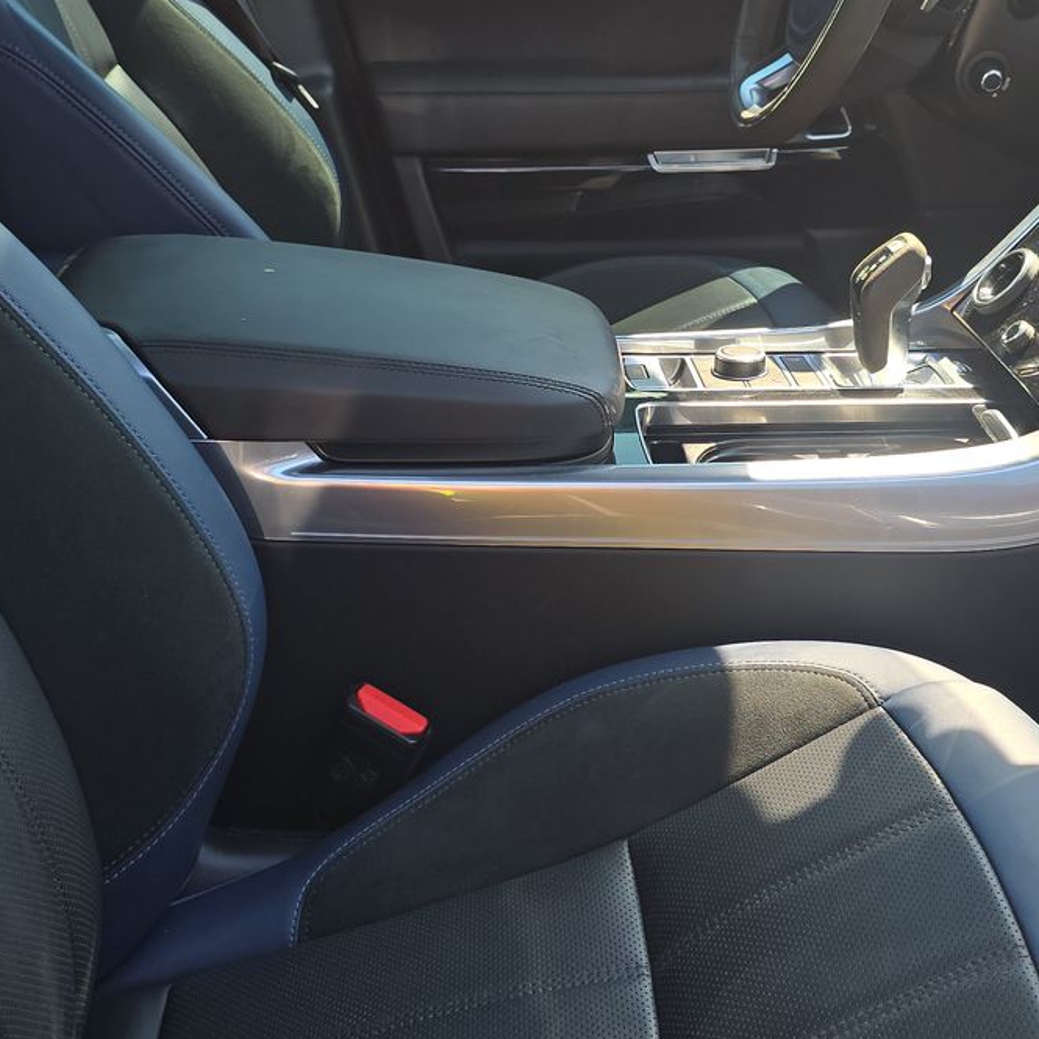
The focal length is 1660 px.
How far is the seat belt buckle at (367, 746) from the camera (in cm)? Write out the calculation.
Edge pixels: (380, 687), (331, 827)
Real size ≈ 9.4 cm
Size in pixels = √((380 − 331)² + (827 − 687)²) = 148 px
Depth = focal length × real size / size in pixels = 1660 × 9.4 / 148 = 105.4 cm
